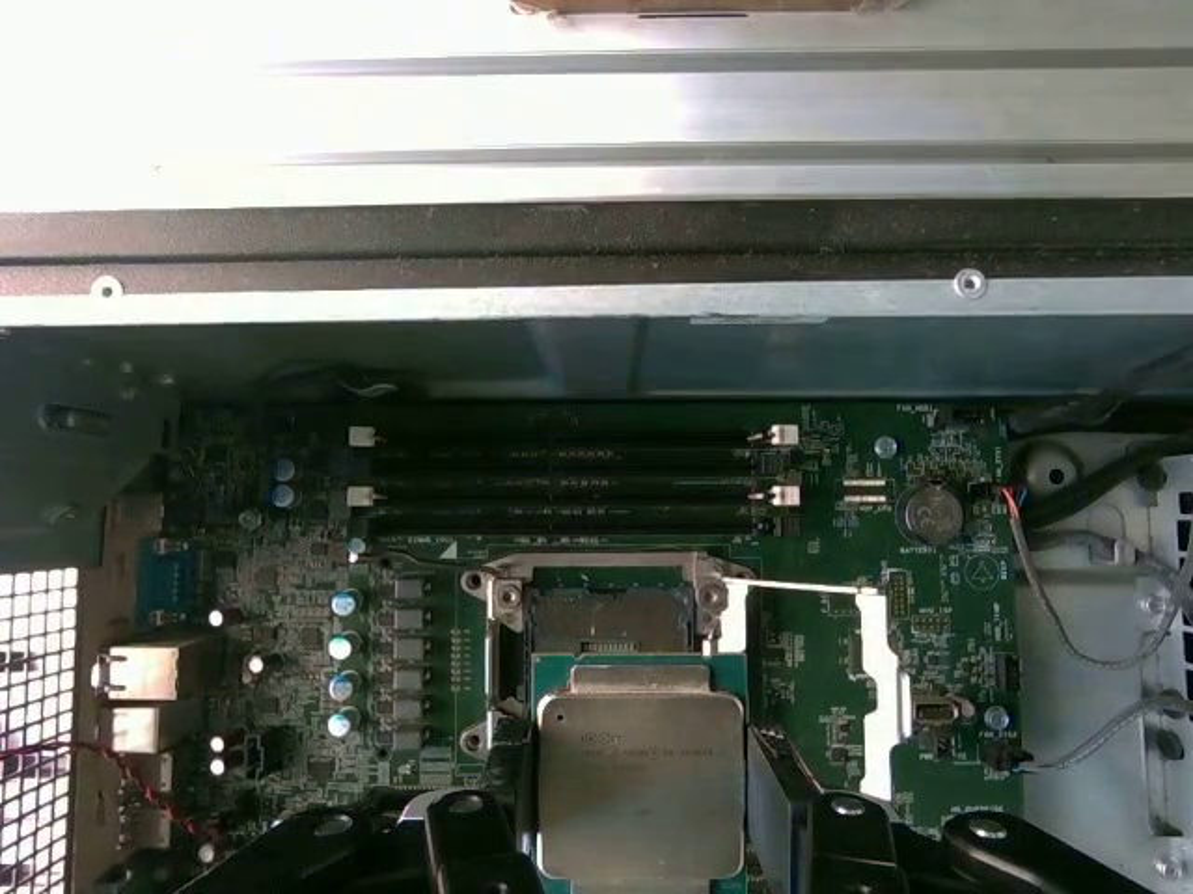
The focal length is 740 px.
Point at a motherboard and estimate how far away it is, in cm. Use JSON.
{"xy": [412, 576], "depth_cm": 25.8}
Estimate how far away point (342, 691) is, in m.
0.250
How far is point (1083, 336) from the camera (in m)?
0.174
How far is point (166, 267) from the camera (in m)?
0.118
